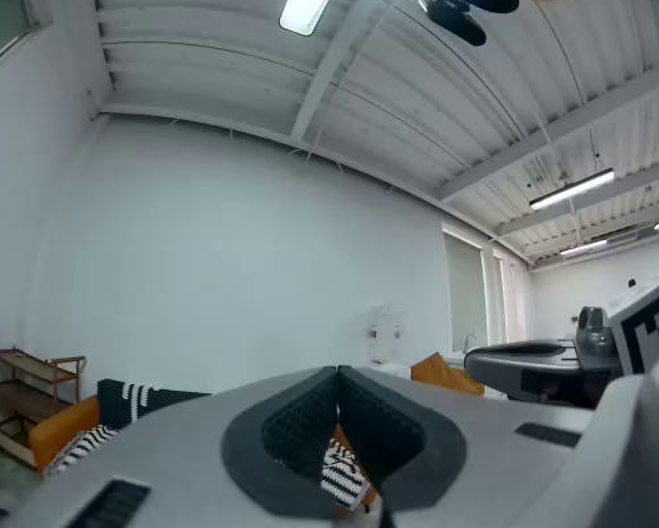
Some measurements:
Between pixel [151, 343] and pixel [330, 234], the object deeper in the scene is pixel [330, 234].
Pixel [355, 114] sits 1.45 m from the camera.
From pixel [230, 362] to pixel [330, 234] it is 1.22 m.
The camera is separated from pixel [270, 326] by 1.30 m.
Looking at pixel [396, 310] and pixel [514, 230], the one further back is pixel [514, 230].
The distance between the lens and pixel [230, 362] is 1.13 m.
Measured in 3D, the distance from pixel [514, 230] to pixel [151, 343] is 4.71 m.
